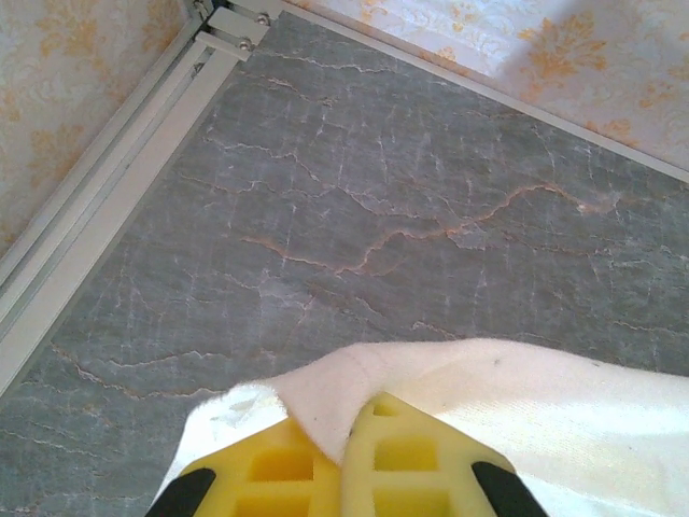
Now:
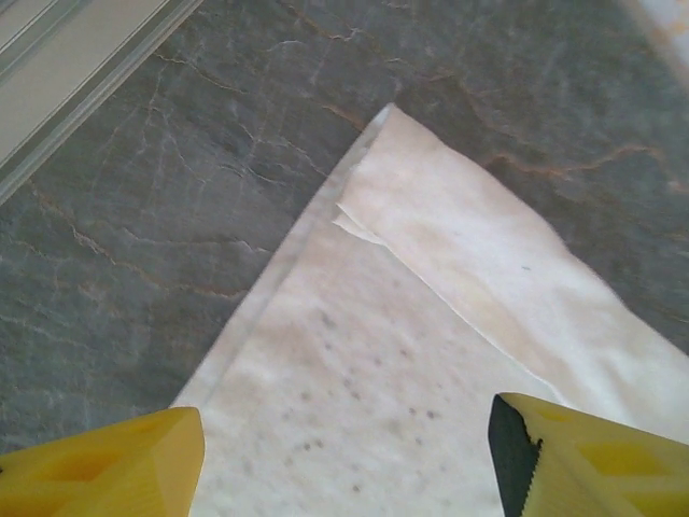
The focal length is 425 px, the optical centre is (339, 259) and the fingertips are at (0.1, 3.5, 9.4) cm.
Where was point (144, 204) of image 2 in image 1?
[123, 340]
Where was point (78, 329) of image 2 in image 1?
[84, 440]
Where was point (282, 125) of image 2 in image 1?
[211, 260]
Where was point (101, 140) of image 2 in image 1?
[92, 305]
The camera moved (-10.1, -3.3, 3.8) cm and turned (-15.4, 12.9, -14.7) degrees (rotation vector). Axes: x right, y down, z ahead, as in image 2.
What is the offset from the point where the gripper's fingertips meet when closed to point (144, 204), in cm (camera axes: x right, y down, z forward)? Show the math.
In image 1: (123, 340)
Lens distortion: small
With the camera's turn undone = (123, 340) rotated by (15.4, -12.9, 14.7) degrees = (-17, 149)
Disparity in x = -17 - 144 = -161 px
Pixels from centre = -17 - 339 = -356 px
Depth = (focal length * move right - pixels from centre * move ahead) / disparity = (425 * (-10.1) - (-356) * 3.8) / (-161) = (-4292.5 - (-1352.8)) / (-161) = -2939.7 / (-161) = 18.3 cm
Right of the camera = (x - centre x) * depth / focal length = (144 - 339) * 18.3 / 425 = -8.4 cm
Down from the camera = (y - centre y) * depth / focal length = (204 - 259) * 18.3 / 425 = -2.4 cm
From the fingertips = (right, down, depth) - fingertips = (-8.4, -2.4, 18.3) - (0.1, 3.5, 9.4) = (-8.5, -5.9, 8.9) cm
Would the fingertips close on that exact spot? no
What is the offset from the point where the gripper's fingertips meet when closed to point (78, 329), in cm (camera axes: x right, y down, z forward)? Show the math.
In image 1: (84, 440)
Lens distortion: small
With the camera's turn undone = (84, 440) rotated by (15.4, -12.9, 14.7) degrees = (-77, 248)
Disparity in x = -77 - 78 = -155 px
Pixels from centre = -77 - 339 = -416 px
Depth = (focal length * move right - pixels from centre * move ahead) / disparity = (425 * (-10.1) - (-416) * 3.8) / (-155) = (-4292.5 - (-1580.8)) / (-155) = -2711.7 / (-155) = 17.5 cm
Right of the camera: about -10.9 cm
Down from the camera: about 2.9 cm
From the fingertips = (right, down, depth) - fingertips = (-10.9, 2.9, 17.5) - (0.1, 3.5, 9.4) = (-11.0, -0.6, 8.1) cm
Would the fingertips close on that exact spot? no
